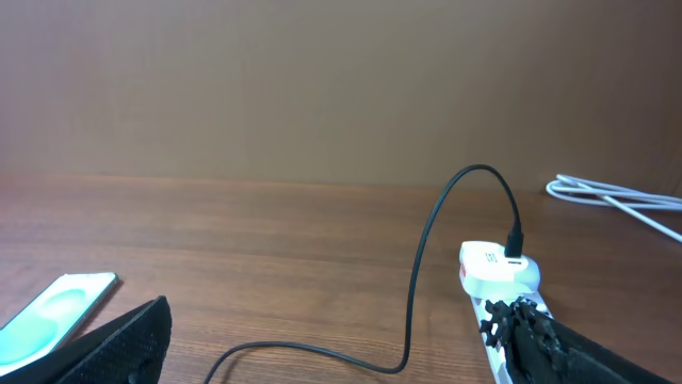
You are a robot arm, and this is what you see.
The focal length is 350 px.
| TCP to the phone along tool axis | 6.6 in |
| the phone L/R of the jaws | left |
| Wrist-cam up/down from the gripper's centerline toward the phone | down |
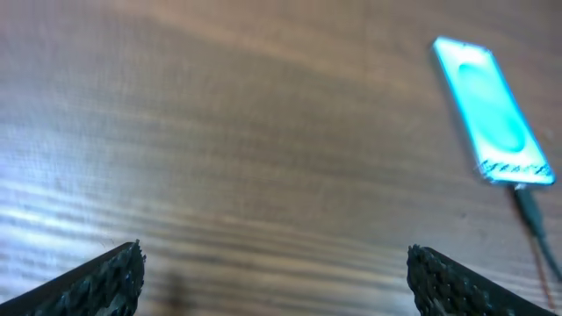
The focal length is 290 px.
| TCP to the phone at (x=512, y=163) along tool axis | 4.7 in |
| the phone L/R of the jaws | right |
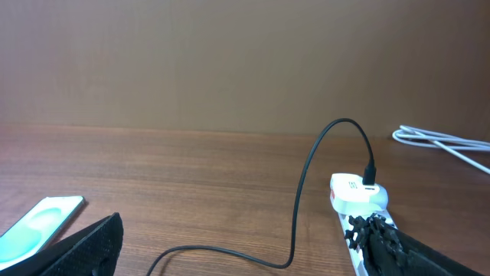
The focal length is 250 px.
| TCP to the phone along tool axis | 6.5 in |
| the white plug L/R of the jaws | right |
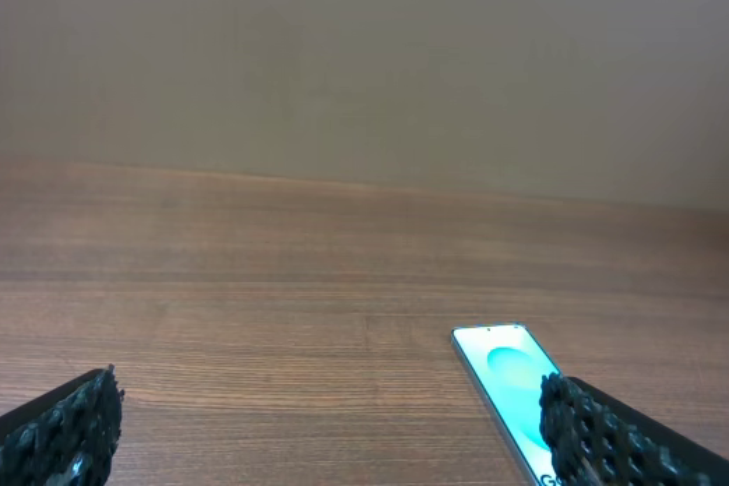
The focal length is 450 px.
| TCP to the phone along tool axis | 7.9 in |
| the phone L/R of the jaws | right |
